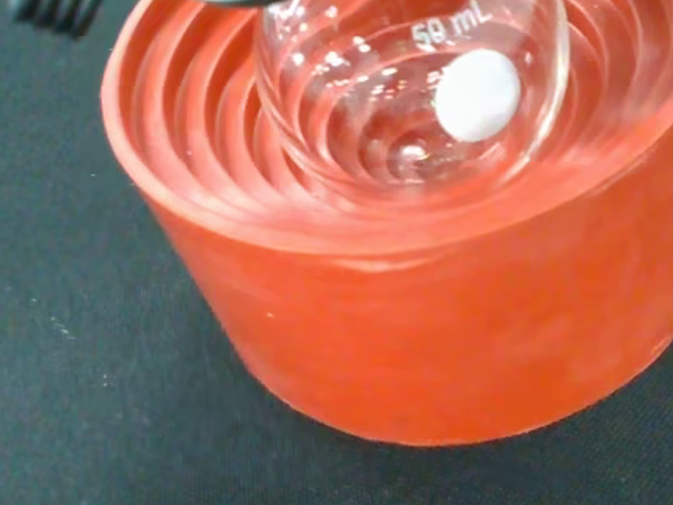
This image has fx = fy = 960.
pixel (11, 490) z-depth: 6.6 inches
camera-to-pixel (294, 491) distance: 6.1 inches
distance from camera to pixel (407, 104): 5.5 inches
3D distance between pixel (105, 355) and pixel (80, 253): 1.2 inches
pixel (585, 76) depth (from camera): 5.8 inches
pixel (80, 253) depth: 8.0 inches
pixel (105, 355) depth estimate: 7.2 inches
